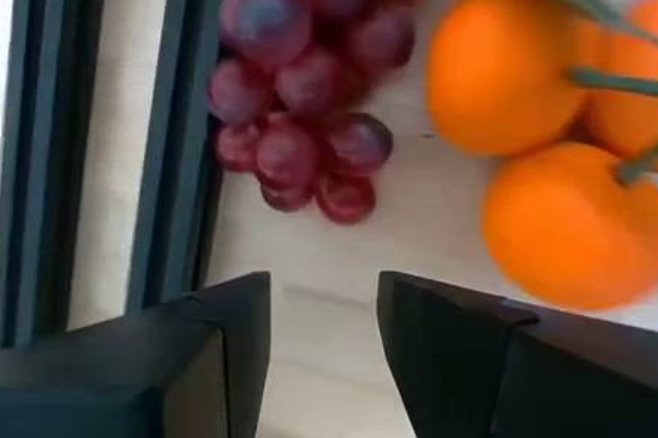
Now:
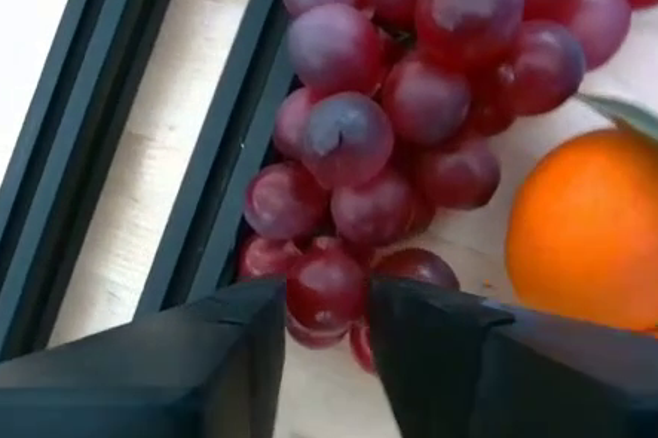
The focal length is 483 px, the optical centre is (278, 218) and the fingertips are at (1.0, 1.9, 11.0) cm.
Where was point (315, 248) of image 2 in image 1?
[270, 124]
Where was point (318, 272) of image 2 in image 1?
[276, 145]
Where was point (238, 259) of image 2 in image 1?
[212, 149]
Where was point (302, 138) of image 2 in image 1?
[238, 31]
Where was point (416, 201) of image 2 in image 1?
[348, 68]
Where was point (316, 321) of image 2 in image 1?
[284, 188]
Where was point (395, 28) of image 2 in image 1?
out of view
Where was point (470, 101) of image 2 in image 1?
out of view
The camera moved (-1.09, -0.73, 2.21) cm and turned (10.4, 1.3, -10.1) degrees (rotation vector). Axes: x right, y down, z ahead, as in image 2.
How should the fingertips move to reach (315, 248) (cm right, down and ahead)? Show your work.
Match in image 1: (270, 124)
Lens distortion: small
Corrected for the turn = (270, 124) rotated by (-10.4, -1.3, 10.1) degrees = (268, 211)
Shift in x = 268 - 315 = -47 px
Pixels from centre = 268 - 278 = -10 px
Depth = (focal length × move right - pixels from centre × move ahead) / shift = (483 × (-1.09) - (-10) × 2.21) / (-47) = (-526.47 - (-22.1)) / (-47) = -504.37 / (-47) = 10.7 cm
Right of the camera = (x - centre x) × depth / focal length = (315 - 278) × 10.7 / 483 = 0.8 cm
Down from the camera = (y - centre y) × depth / focal length = (248 - 218) × 10.7 / 483 = 0.7 cm
From the fingertips = (right, down, depth) - fingertips = (0.8, 0.7, 10.7) - (1.0, 1.9, 11.0) = (-0.2, -1.2, -0.3) cm
Between the fingers? maybe
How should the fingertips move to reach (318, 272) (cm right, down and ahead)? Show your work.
Match in image 1: (276, 145)
Lens distortion: small
Corrected for the turn = (276, 145) rotated by (-10.4, -1.3, 10.1) degrees = (270, 233)
Shift in x = 270 - 318 = -48 px
Pixels from centre = 270 - 278 = -8 px
Depth = (focal length × move right - pixels from centre × move ahead) / shift = (483 × (-1.09) - (-8) × 2.21) / (-48) = (-526.47 - (-17.68)) / (-48) = -508.79 / (-48) = 10.6 cm
Right of the camera = (x - centre x) × depth / focal length = (318 - 278) × 10.6 / 483 = 0.9 cm
Down from the camera = (y - centre y) × depth / focal length = (272 - 218) × 10.6 / 483 = 1.2 cm
From the fingertips = (right, down, depth) - fingertips = (0.9, 1.2, 10.6) - (1.0, 1.9, 11.0) = (-0.1, -0.7, -0.4) cm
Between the fingers? yes
